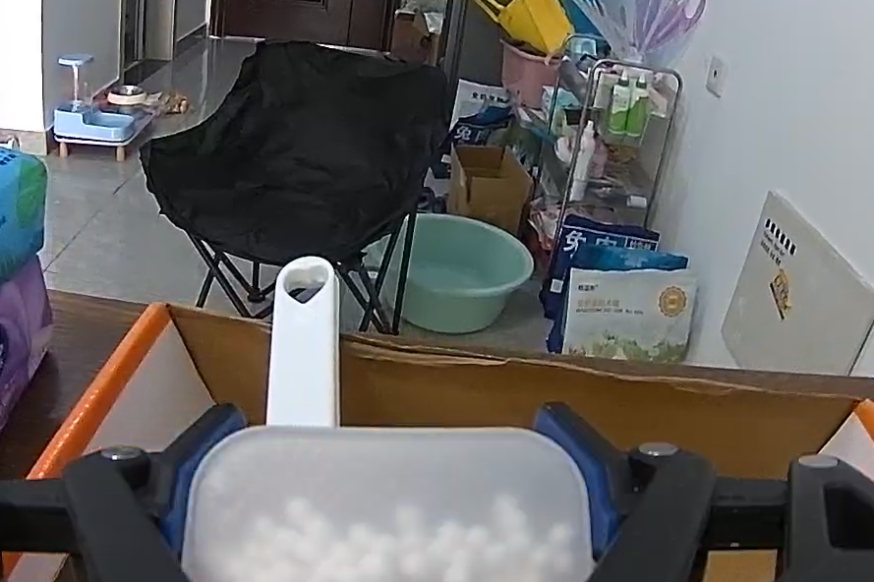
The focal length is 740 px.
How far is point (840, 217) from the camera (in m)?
1.046
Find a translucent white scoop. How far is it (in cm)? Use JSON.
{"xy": [378, 526], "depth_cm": 9.4}
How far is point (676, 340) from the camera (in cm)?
151.9
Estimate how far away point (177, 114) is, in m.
2.902
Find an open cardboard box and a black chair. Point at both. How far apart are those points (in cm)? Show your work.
Open cardboard box: at (594, 391), depth ≈ 29.8 cm
Black chair: at (298, 162), depth ≈ 154.8 cm
Difference across the image ≈ 36.2 cm
Depth difference = 154.8 - 29.8 = 125.0 cm
Distance = √(difference across the image² + depth difference²) = √(36.2² + 125.0²) = 130.1 cm
